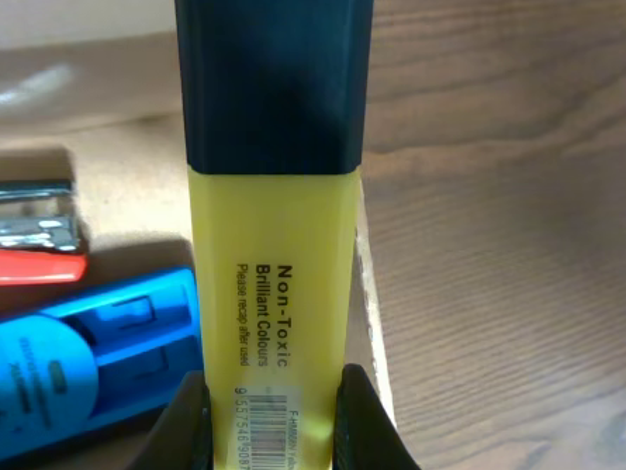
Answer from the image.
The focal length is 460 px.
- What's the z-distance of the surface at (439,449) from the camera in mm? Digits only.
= 275
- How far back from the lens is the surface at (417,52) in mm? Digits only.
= 244
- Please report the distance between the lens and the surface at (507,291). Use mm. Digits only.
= 283
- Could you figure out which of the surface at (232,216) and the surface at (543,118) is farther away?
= surface at (543,118)
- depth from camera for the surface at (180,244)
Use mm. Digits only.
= 202
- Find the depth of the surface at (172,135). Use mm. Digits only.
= 197
